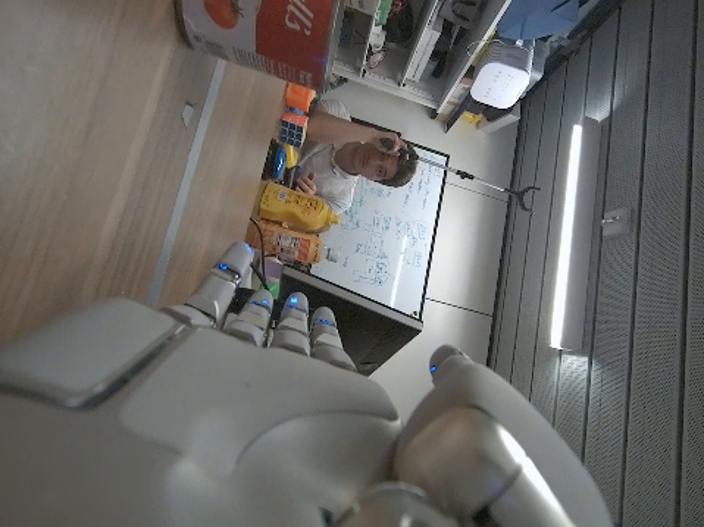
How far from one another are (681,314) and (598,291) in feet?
1.267

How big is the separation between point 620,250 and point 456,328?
1.077m

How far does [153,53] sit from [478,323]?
2.463 metres

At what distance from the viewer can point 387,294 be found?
204.5cm

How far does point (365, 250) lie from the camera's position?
6.756 ft

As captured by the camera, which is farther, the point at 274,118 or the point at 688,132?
the point at 688,132

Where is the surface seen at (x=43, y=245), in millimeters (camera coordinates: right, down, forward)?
(-141, -7, 151)

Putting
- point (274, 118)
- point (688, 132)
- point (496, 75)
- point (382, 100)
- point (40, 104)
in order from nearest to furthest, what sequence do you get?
point (40, 104) → point (274, 118) → point (688, 132) → point (496, 75) → point (382, 100)

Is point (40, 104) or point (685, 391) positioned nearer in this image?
point (40, 104)

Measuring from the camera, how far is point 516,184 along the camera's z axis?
2.518m

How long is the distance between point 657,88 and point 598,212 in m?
0.570

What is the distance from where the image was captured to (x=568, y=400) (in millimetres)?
1624

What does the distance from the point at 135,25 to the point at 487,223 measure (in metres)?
2.597

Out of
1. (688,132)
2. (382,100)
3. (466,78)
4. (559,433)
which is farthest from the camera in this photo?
(382,100)

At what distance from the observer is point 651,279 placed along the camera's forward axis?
4.495 feet

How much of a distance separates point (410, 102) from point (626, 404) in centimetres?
220.5

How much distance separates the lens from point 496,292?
2428 millimetres

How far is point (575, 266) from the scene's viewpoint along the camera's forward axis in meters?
1.695

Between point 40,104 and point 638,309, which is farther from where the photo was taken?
point 638,309

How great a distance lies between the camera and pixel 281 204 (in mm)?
761

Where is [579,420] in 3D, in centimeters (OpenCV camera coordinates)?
(109.9, 70.1, 153.7)

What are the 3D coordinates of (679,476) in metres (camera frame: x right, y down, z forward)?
(1.154, 0.694, 1.113)

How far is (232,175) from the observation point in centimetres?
40.4
